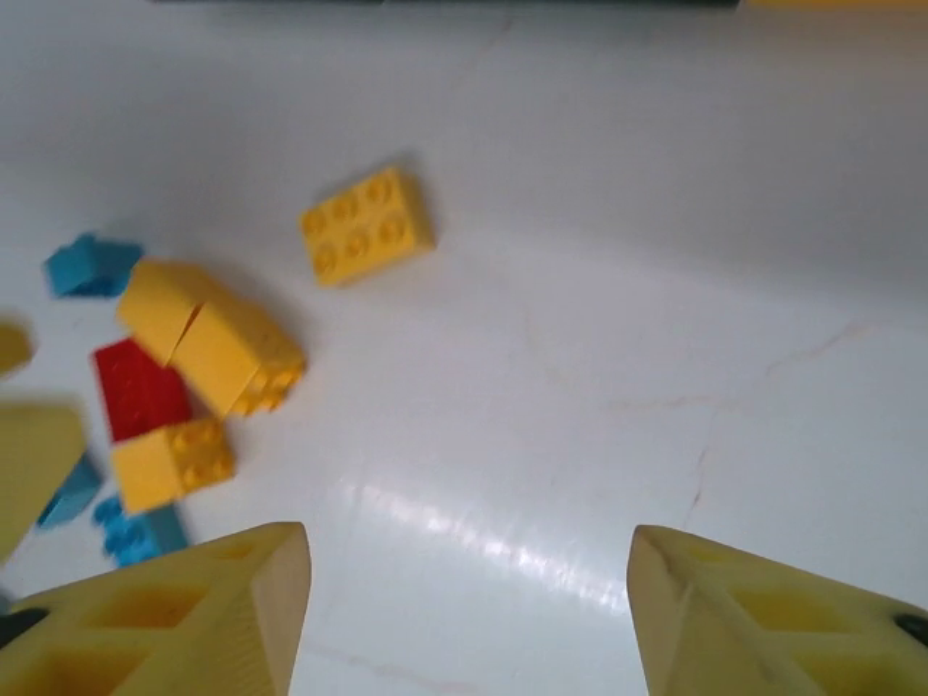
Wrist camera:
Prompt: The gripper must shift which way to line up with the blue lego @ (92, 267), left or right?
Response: left

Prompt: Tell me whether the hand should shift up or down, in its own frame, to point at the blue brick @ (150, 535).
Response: down

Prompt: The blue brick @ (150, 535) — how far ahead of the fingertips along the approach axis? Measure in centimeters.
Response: approx. 13.4 cm

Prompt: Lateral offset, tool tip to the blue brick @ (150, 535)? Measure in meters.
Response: left 0.154 m

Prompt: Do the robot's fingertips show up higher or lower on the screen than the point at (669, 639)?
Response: higher

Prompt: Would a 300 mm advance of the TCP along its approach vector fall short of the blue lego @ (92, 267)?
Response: no

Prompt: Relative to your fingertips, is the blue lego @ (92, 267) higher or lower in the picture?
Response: higher

